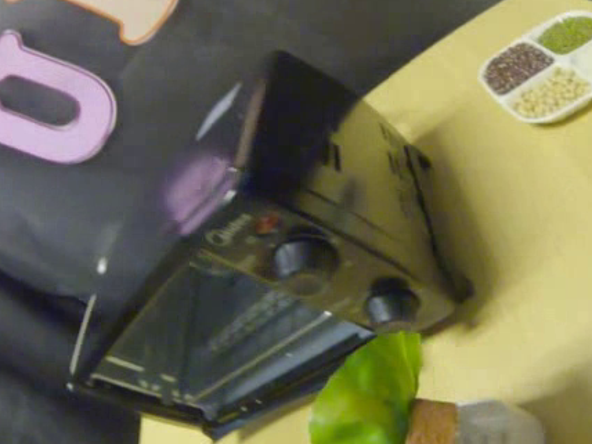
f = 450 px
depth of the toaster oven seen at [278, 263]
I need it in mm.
roughly 249 mm
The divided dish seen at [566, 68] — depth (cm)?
roughly 35.4 cm
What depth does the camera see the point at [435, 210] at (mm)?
roughly 408 mm
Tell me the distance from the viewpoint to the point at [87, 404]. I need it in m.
roughly 0.925 m
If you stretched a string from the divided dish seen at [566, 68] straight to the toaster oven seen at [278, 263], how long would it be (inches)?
roughly 13.4 in
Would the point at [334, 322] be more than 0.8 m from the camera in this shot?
nope
